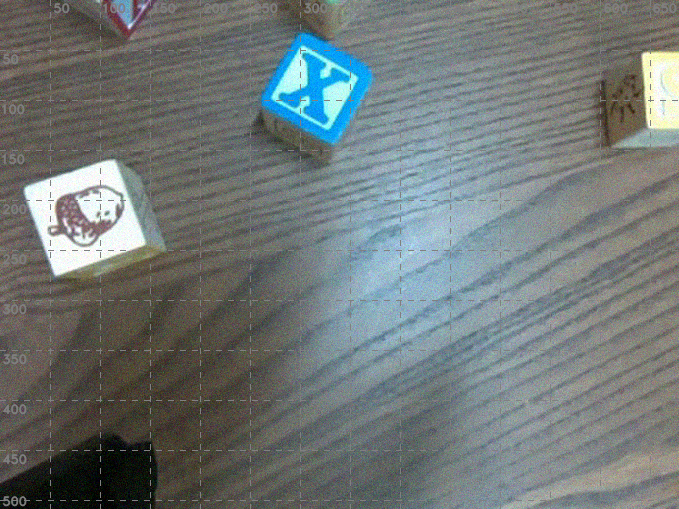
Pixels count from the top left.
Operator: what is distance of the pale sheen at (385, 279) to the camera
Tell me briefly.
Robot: Looks like 23.5 cm.
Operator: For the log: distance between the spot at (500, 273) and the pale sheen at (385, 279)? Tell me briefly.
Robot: About 4.7 cm, straight-line.
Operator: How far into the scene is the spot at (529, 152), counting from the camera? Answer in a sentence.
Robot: The depth is 24.2 cm.
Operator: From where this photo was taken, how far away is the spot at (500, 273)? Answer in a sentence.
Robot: The camera is 23.7 cm from the spot at (500, 273).
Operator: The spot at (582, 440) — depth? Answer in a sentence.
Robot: It's roughly 23.2 cm from the lens.
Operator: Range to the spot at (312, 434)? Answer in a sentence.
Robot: The spot at (312, 434) sits about 22.9 cm away.
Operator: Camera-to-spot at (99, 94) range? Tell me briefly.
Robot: 23.8 cm from the camera.
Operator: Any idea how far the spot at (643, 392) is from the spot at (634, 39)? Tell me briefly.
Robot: 15.4 cm or so.
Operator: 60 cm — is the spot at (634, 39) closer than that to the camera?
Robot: Yes.
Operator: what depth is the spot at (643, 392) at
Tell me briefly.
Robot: Maybe 23.5 cm.
